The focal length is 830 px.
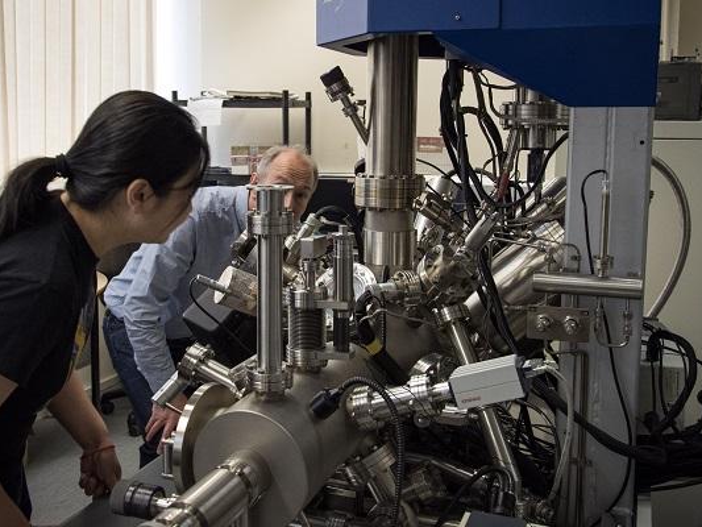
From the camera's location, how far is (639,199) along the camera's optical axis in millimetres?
1111

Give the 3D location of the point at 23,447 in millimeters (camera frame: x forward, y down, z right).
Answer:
(1273, 284, -507)

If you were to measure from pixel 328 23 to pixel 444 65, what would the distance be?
0.90ft

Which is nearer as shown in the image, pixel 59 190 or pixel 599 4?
pixel 599 4

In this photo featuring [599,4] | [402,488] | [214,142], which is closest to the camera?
[599,4]

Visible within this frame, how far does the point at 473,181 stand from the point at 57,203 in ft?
1.98

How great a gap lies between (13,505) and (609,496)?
2.67 ft

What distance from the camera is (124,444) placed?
3431mm

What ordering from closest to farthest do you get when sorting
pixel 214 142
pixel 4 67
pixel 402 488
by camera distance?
pixel 402 488
pixel 4 67
pixel 214 142

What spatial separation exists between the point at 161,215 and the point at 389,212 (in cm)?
32

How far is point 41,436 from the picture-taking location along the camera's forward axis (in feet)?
11.3

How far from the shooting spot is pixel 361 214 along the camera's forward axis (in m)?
1.26

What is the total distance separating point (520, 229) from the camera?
1296 mm

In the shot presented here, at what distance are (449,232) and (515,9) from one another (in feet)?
1.35

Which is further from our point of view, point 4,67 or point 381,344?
point 4,67

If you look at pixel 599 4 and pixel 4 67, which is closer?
pixel 599 4

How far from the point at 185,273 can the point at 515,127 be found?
1.26 meters

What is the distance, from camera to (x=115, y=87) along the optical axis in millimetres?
4103

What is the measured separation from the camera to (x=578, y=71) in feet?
3.12

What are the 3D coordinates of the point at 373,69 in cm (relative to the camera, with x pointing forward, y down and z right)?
(110, -26, 3)

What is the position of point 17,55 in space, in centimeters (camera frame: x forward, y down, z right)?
(354, -89, -143)

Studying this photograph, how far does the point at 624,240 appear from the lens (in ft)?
3.66

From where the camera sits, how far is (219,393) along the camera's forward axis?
3.33 ft
